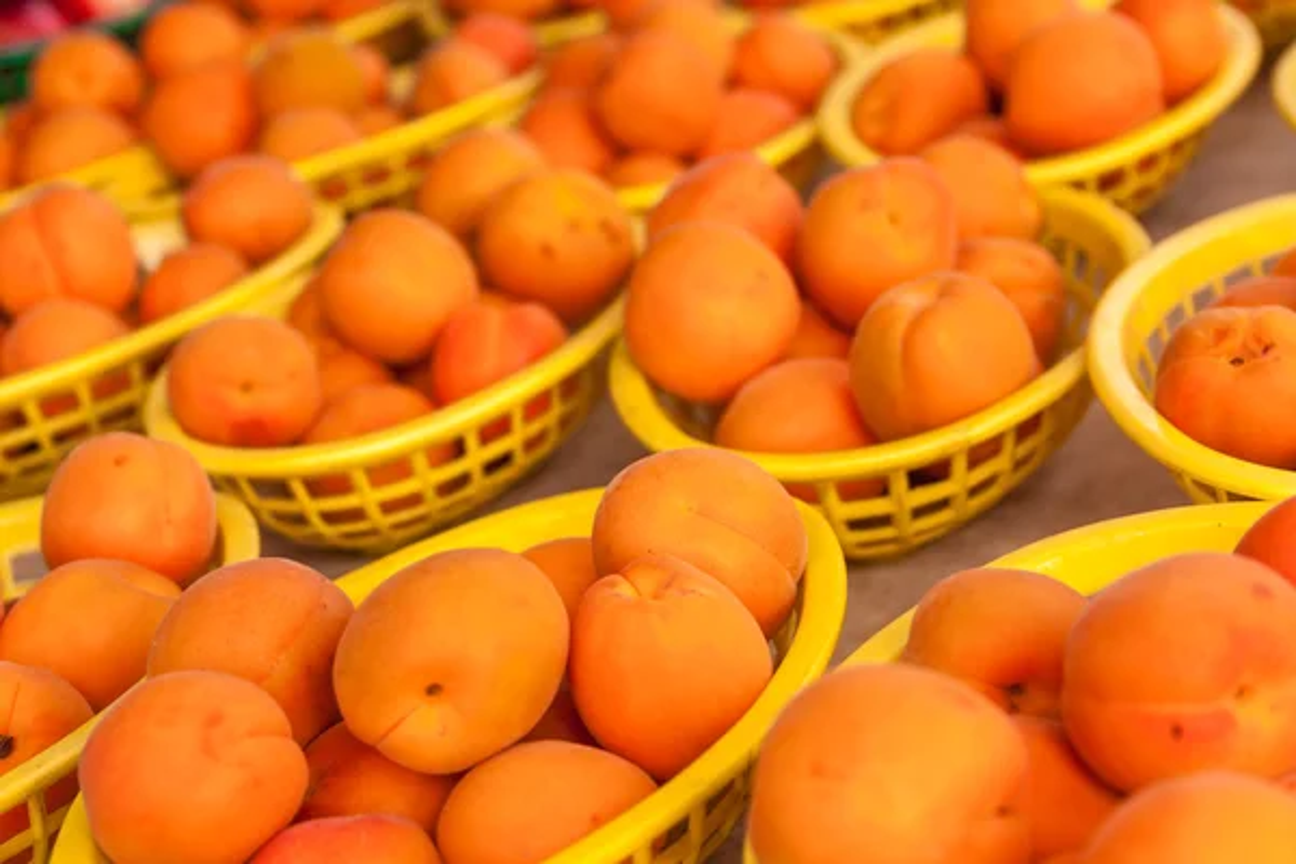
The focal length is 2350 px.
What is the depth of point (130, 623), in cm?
63.2
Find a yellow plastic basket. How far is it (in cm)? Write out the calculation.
Pixel: (897, 463)
Edges: (646, 446), (1148, 247)
Size in the image = √((1148 − 646)² + (446 − 247)²) = 540 px
Actual size ≈ 15.7 cm
Distance from the camera = focal length × actual size / size in the image = 2350 × 15.7 / 540 = 68.3 cm
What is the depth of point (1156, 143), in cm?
80.0
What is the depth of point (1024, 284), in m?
0.720
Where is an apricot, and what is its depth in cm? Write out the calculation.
Pixel: (452, 659)
Edges: (353, 733), (551, 584)
Size in the image = √((551 − 353)² + (733 − 584)²) = 248 px
Actual size ≈ 5.7 cm
Distance from the camera = focal length × actual size / size in the image = 2350 × 5.7 / 248 = 54.0 cm
